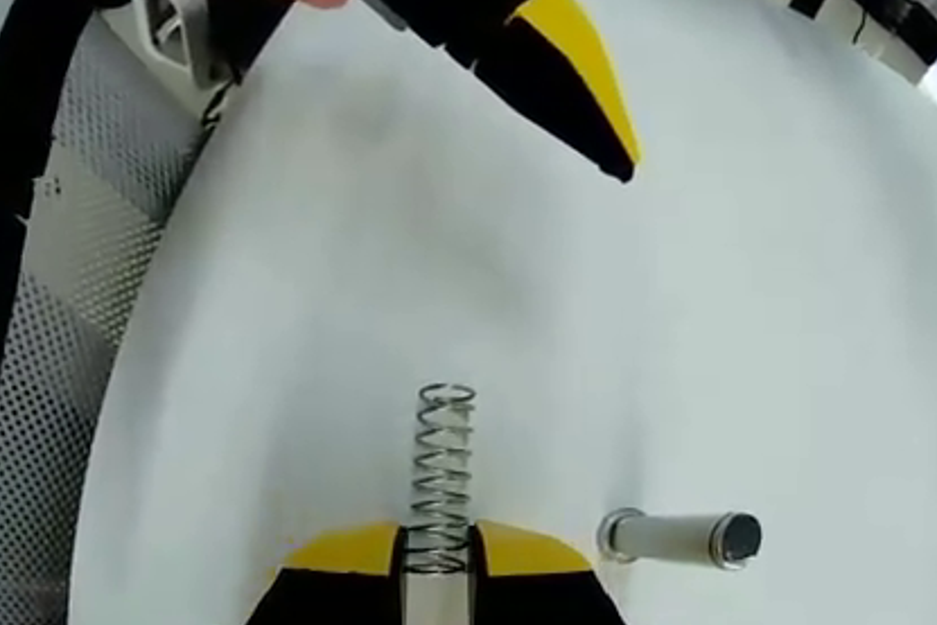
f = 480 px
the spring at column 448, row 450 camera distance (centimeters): 12.9
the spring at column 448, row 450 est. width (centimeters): 1.6
